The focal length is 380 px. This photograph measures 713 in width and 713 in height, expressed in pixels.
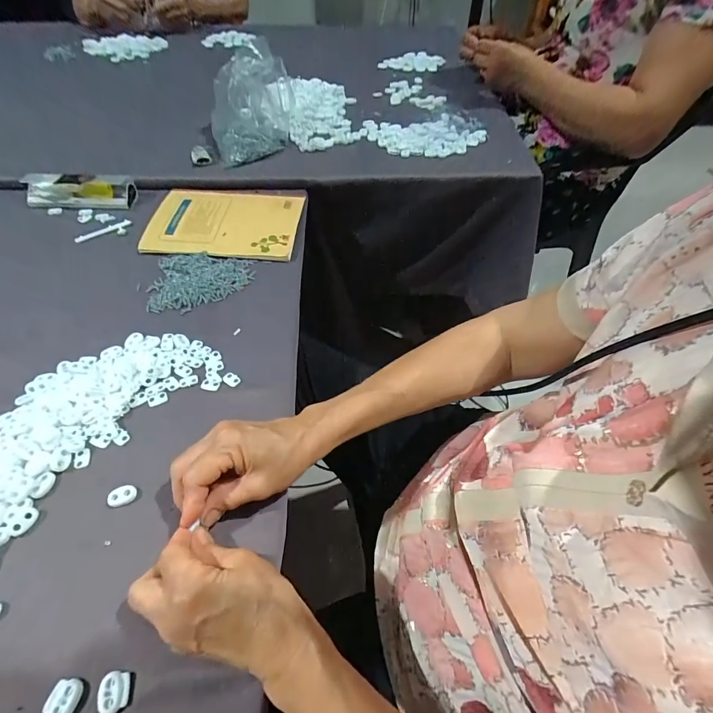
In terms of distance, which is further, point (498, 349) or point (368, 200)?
point (368, 200)

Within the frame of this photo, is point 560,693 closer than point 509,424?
Yes

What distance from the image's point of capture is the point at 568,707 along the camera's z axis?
19.6cm

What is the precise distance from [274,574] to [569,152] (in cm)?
86.3

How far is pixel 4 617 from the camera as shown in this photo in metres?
0.271

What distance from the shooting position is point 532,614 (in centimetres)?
22.1

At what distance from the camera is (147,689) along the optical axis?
0.809 ft

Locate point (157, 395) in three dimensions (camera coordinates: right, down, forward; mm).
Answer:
(-202, 40, 385)

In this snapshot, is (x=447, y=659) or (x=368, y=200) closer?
(x=447, y=659)

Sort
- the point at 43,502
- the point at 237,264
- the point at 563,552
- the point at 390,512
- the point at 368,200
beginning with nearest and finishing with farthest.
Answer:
the point at 563,552, the point at 43,502, the point at 390,512, the point at 237,264, the point at 368,200

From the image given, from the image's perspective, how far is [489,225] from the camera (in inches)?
28.28

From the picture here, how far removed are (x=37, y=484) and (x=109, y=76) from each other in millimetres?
1260

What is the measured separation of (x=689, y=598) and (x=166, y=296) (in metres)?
0.513

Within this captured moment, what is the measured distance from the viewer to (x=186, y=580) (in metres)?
0.229

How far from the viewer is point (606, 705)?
0.167m

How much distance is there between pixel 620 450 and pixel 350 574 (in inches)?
33.39

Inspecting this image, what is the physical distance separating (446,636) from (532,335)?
251 mm

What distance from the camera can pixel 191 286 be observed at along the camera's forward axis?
1.565 feet

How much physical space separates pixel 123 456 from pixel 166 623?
0.174 metres

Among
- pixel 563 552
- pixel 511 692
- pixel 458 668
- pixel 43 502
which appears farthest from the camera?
pixel 43 502

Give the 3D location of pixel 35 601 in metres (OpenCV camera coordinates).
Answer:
(-0.241, 0.184, 0.279)

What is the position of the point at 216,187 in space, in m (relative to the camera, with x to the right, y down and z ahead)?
(-0.230, -0.278, 0.634)

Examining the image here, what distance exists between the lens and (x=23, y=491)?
31.8cm
